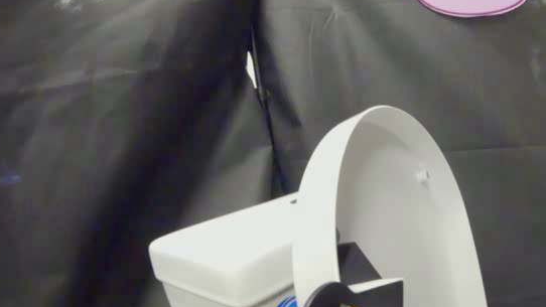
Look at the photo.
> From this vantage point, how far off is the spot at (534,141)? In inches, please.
19.0
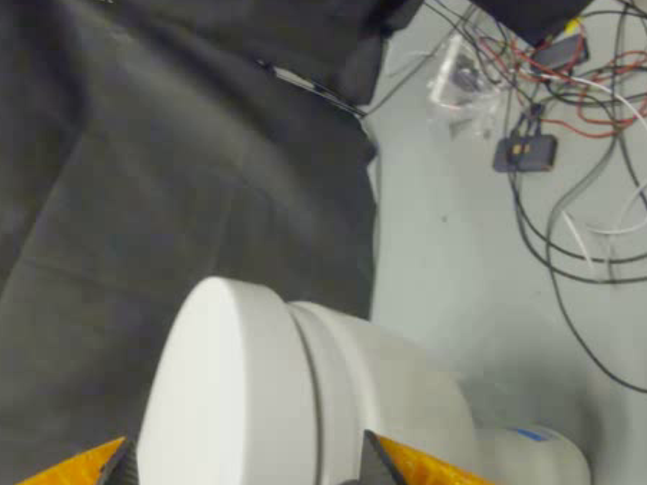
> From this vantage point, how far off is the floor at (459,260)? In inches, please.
28.6
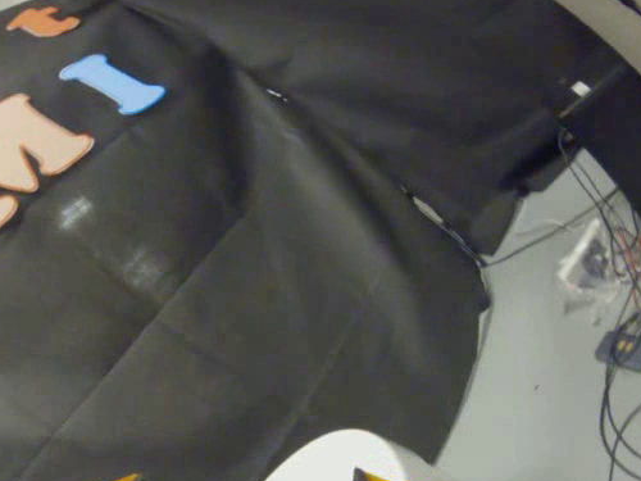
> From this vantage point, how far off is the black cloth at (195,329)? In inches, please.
27.8
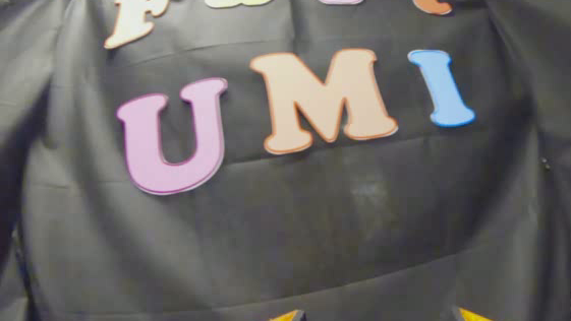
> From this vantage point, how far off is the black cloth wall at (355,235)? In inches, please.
27.7
